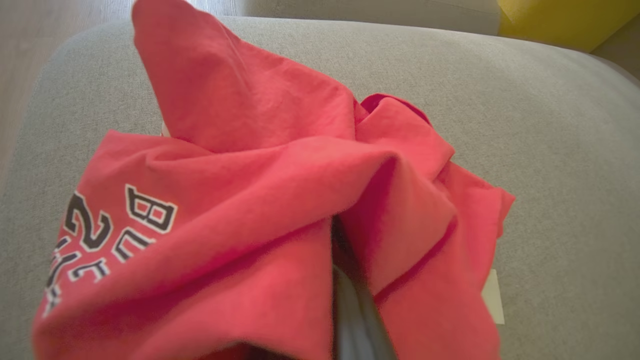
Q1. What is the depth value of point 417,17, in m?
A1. 0.471 m

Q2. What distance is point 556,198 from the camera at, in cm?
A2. 25.5 cm

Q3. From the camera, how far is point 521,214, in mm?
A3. 232 mm

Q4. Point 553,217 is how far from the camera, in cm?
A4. 24.2 cm

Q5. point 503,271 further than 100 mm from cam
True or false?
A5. true

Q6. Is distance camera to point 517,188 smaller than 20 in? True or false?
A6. true

